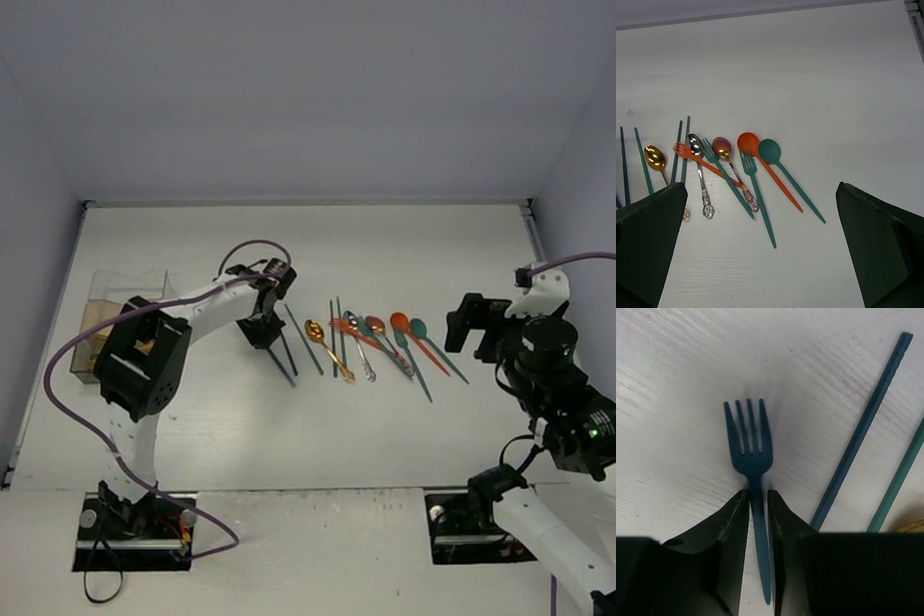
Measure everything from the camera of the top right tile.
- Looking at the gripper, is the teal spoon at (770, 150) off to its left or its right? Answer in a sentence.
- For alignment with the teal spoon at (770, 150), the direction of travel is right.
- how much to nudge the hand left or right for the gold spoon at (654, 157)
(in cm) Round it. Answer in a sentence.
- The left/right gap between the gripper fingers and the gold spoon at (654, 157) measures 20 centimeters to the left.
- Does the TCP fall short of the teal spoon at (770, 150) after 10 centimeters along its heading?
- Yes
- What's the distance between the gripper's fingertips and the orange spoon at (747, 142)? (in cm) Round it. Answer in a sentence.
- The Euclidean distance from the gripper fingertips to the orange spoon at (747, 142) is 32 centimeters.
